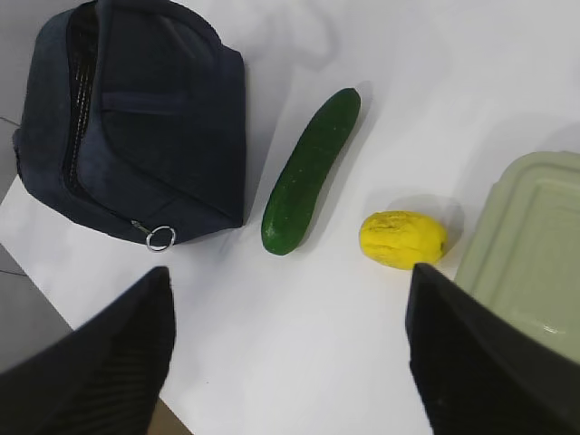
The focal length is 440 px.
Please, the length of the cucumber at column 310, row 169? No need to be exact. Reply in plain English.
At full length, the cucumber at column 310, row 169 measures close to 17cm.
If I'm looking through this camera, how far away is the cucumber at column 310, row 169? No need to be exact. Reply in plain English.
The cucumber at column 310, row 169 has a depth from the camera of 41cm.
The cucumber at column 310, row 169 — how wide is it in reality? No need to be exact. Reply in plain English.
The true width of the cucumber at column 310, row 169 is 4cm.
